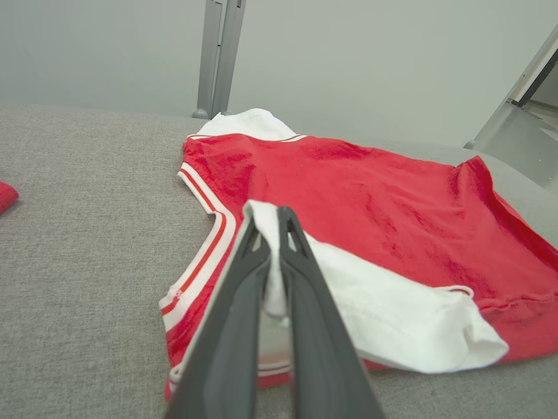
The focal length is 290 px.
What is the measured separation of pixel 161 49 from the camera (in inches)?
21.47

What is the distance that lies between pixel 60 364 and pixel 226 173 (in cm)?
17.4

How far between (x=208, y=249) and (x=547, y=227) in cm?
47.8

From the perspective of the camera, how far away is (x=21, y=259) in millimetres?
161

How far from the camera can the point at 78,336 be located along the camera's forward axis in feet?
0.470

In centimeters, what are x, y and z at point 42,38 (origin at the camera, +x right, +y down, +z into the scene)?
(-42.9, -31.0, 46.5)

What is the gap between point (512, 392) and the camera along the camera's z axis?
200mm

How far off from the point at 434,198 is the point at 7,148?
1.416ft

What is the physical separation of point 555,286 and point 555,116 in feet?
17.656

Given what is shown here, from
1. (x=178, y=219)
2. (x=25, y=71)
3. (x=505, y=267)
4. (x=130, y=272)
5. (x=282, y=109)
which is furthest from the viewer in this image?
(x=282, y=109)

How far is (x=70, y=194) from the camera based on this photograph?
206 mm

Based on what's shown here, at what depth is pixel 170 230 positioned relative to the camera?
207 mm

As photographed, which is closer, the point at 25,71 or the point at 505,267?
the point at 505,267

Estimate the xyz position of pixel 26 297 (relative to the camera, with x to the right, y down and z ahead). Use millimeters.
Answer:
(-141, 49, 148)

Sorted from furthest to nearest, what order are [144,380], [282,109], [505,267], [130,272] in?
[282,109] > [505,267] > [130,272] > [144,380]

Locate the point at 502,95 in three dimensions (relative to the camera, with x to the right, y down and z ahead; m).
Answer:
(0.750, -0.382, 0.951)

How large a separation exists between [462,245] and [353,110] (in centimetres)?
61.3

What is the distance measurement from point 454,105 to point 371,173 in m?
0.802

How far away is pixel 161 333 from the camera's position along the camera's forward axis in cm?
15.7

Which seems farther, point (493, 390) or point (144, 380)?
point (493, 390)

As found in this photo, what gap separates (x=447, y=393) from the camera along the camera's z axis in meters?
0.184

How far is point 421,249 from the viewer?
26.2 cm

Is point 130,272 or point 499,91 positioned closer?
point 130,272
